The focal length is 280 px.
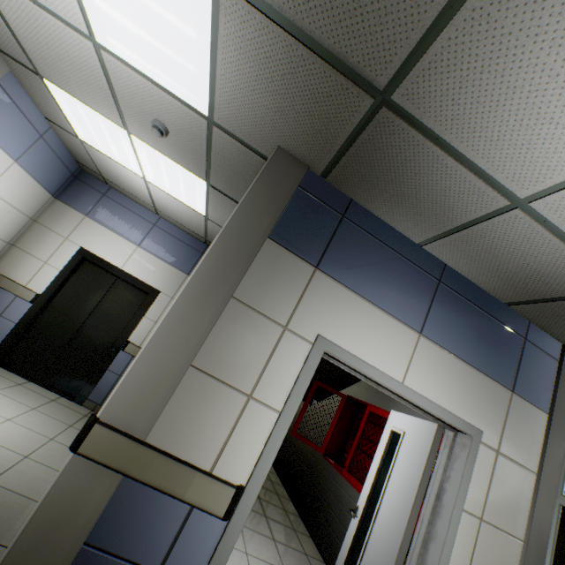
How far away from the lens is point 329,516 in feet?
13.7

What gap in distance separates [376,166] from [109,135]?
3.23 m

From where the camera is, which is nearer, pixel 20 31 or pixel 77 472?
pixel 77 472

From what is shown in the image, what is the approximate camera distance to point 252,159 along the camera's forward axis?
247 centimetres

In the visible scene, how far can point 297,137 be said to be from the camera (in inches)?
79.0

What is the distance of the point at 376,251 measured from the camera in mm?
2275

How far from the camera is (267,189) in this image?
2.08 meters

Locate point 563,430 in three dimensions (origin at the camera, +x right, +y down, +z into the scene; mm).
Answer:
(2422, 1274, 2434)

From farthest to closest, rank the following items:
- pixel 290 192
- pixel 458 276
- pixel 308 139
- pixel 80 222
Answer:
pixel 80 222 → pixel 458 276 → pixel 290 192 → pixel 308 139

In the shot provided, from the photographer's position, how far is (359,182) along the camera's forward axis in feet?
6.88

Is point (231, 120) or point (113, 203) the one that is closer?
point (231, 120)

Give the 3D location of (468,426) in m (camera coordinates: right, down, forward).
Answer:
(1.43, 1.11, 2.17)

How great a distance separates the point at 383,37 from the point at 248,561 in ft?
14.8

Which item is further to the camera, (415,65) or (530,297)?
(530,297)

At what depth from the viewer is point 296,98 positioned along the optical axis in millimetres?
1744

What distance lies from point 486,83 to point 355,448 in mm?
4269

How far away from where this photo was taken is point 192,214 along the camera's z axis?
438cm

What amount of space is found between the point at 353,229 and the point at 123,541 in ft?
7.92

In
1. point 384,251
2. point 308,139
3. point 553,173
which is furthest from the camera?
point 384,251

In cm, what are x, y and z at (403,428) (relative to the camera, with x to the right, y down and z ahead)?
(124, 150, 290)

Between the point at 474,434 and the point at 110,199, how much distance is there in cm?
606

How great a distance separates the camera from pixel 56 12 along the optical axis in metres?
2.08

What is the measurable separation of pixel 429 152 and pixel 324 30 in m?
0.84
